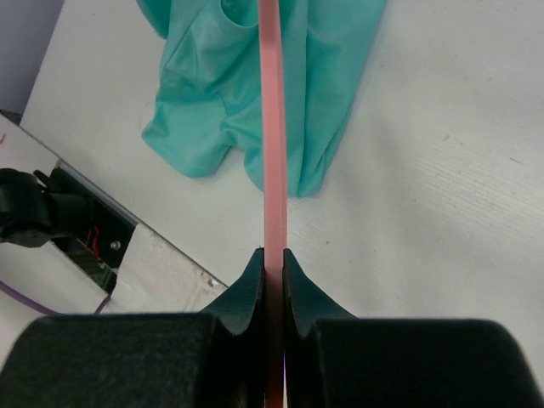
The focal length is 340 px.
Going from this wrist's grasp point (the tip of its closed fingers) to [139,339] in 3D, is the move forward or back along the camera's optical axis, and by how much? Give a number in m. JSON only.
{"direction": "back", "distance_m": 0.116}

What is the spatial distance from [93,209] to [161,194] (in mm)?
119

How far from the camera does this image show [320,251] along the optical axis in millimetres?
378

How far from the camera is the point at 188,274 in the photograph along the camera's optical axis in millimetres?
437

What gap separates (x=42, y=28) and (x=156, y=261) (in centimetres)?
48.9

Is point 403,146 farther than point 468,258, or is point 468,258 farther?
point 403,146

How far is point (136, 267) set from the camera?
1.543 feet

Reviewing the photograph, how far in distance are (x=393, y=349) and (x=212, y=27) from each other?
34.3 centimetres

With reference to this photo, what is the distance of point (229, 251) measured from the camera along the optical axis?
1.386 feet

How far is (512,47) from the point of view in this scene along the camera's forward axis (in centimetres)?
31.2

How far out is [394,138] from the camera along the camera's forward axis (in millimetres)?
350

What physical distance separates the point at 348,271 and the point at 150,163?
1.027ft

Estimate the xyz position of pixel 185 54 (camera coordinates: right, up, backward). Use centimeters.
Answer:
(-10.0, 16.5, -35.5)

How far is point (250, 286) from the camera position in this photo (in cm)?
10.2

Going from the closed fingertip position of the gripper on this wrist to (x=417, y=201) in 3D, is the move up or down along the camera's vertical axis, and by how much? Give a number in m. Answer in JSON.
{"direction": "up", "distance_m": 0.026}

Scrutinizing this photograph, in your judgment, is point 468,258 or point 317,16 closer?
point 468,258

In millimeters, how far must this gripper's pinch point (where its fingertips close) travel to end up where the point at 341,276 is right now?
236

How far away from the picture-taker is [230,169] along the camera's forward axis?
425mm

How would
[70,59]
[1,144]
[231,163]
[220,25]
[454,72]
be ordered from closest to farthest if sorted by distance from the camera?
[220,25] → [454,72] → [231,163] → [70,59] → [1,144]

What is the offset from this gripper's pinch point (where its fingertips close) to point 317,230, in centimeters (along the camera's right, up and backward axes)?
(4.5, -0.6, -23.0)

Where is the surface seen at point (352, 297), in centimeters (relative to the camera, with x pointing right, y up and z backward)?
(8.0, -9.5, -36.2)

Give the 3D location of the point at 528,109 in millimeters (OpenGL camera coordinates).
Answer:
(231, 93, -306)

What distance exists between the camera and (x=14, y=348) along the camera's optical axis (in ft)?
0.108

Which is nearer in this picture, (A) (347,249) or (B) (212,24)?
(B) (212,24)

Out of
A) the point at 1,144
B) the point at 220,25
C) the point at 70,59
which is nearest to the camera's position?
the point at 220,25

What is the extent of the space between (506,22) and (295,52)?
202 mm

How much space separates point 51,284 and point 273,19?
23.24 inches
